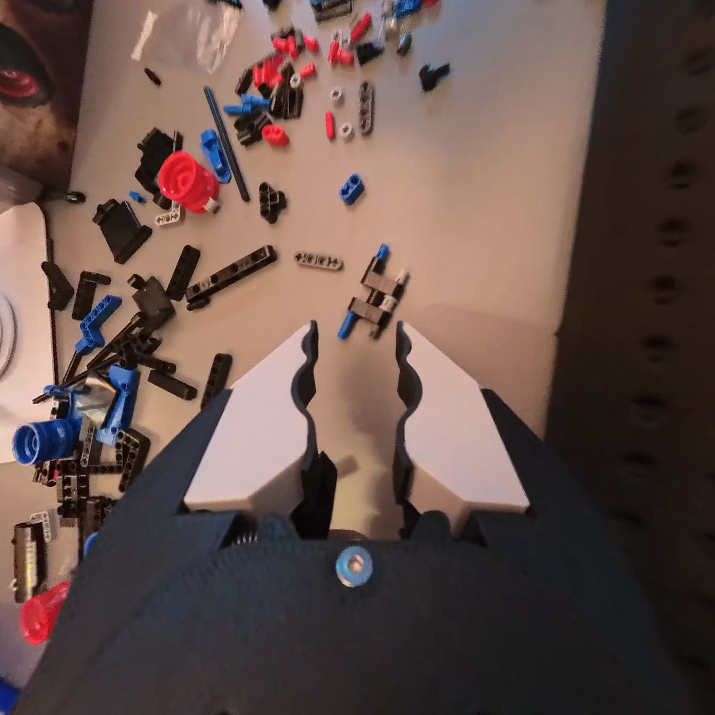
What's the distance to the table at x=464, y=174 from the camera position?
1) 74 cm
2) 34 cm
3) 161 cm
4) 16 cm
4) 16 cm
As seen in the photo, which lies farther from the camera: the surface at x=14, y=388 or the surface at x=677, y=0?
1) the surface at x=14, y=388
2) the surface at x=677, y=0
1) the surface at x=14, y=388
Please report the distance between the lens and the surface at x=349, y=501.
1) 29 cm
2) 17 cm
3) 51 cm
2) 17 cm
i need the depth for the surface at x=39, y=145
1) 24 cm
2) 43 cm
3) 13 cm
1) 24 cm
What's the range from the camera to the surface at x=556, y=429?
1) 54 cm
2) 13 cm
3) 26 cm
2) 13 cm
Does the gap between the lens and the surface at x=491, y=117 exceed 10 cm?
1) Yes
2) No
1) Yes
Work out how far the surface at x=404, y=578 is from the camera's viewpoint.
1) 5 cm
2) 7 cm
1) 5 cm
